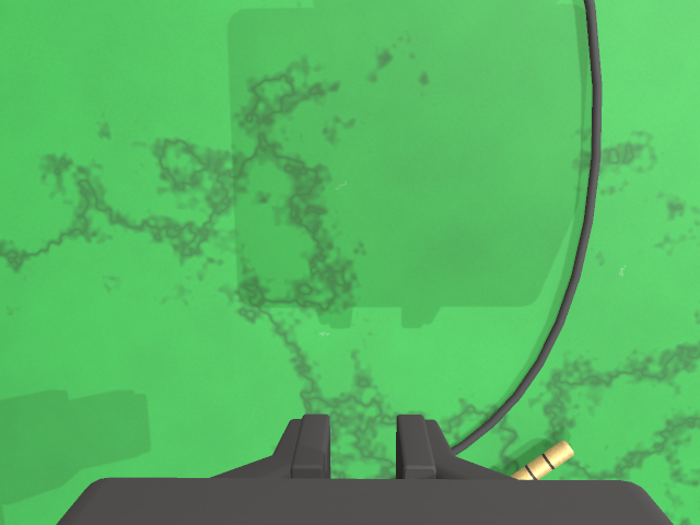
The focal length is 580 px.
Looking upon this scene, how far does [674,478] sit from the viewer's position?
0.220 m

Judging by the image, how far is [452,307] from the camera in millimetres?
210

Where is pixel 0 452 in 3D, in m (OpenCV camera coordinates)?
(-0.133, 0.072, 0.222)

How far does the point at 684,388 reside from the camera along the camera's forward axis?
214 mm

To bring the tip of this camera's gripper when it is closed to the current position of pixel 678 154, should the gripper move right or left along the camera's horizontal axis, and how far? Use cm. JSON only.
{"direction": "right", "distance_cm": 10.9}

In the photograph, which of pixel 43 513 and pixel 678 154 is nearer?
pixel 678 154

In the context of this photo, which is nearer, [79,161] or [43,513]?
[79,161]

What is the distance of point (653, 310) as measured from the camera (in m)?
0.209

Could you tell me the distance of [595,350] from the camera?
0.212m

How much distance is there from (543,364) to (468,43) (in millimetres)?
115

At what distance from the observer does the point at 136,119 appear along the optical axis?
200 millimetres

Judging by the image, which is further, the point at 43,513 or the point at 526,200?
the point at 43,513

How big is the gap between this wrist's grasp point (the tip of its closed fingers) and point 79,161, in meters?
0.140

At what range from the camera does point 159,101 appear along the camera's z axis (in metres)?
0.199

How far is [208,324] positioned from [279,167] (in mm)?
62

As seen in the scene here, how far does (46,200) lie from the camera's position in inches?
8.07

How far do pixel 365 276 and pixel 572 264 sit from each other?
0.240 ft

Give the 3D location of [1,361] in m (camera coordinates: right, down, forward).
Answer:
(-0.129, 0.037, 0.216)

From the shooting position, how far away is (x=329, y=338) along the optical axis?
21.2 cm

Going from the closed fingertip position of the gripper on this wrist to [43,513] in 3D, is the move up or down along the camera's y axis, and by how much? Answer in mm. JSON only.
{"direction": "down", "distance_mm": 47}

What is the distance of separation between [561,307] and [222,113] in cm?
13.7

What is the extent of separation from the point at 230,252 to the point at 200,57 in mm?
67

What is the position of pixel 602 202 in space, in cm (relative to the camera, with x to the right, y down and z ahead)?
(8.8, -2.1, 20.2)

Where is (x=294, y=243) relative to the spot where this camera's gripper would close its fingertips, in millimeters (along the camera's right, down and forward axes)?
(-23, -57, 58)
